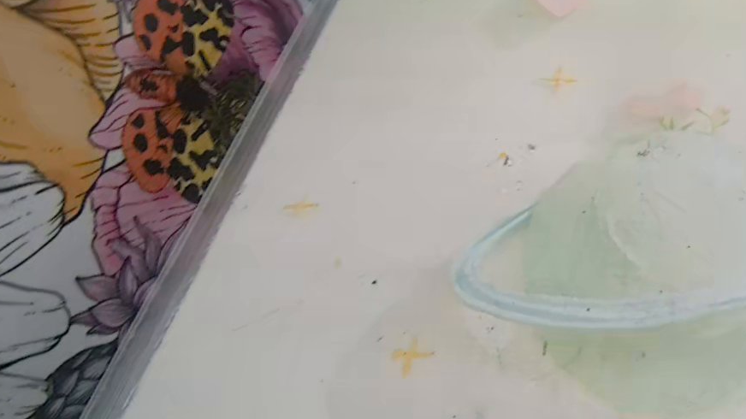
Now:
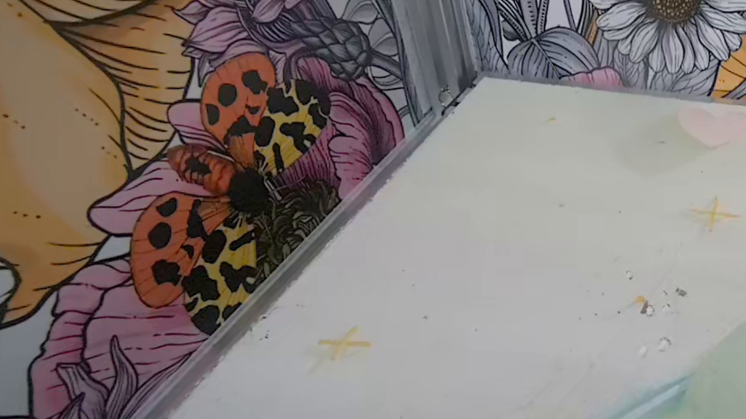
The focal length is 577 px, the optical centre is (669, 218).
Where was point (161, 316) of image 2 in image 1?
[161, 197]
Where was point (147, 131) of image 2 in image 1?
[105, 69]
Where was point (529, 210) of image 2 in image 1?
[417, 89]
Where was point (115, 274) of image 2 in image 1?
[121, 175]
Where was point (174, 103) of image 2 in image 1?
[116, 41]
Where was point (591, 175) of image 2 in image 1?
[463, 52]
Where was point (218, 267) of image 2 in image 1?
[187, 155]
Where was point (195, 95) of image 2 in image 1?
[128, 30]
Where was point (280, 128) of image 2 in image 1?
[199, 37]
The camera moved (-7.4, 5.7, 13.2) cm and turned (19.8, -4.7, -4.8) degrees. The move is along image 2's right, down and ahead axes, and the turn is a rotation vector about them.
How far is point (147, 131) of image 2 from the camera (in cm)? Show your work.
Same point in image 1: (105, 69)
Lens distortion: small, but non-square pixels can throw off triangulation
Depth by eye ≈ 28.1 cm
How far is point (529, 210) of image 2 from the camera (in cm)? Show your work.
Same point in image 1: (417, 89)
Lens distortion: small, but non-square pixels can throw off triangulation
Depth by eye ≈ 34.4 cm
